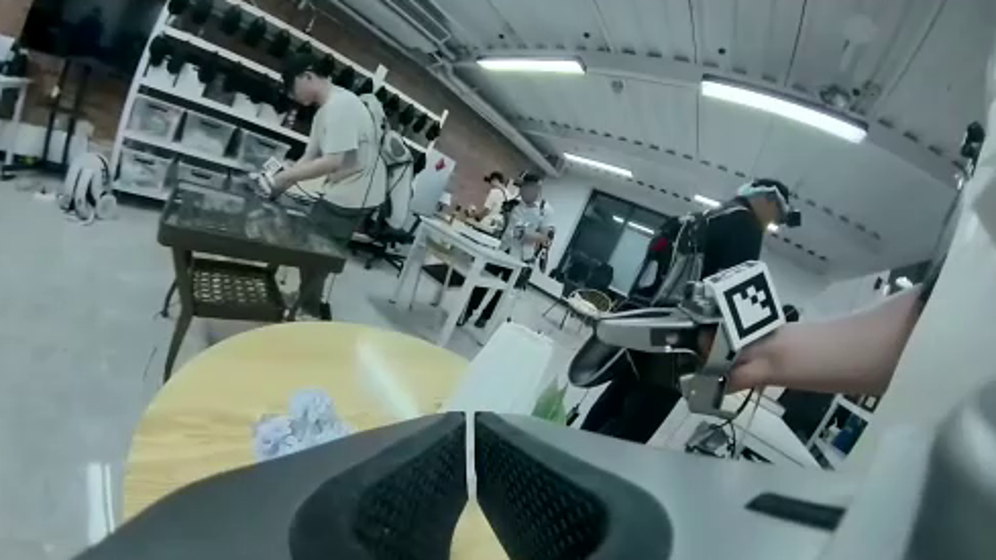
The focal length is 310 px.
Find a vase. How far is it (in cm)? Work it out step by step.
Position in the image: (508, 367)
Edge pixels: (474, 359), (540, 394)
Span in pixels = √((540 − 474)² + (394 − 359)²) = 75 px
Physical span ≈ 6.2 cm
Distance = focal length × physical span / span in pixels = 310 × 6.2 / 75 = 25.6 cm
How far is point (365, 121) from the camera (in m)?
1.427
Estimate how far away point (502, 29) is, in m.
2.803
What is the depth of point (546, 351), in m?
0.236
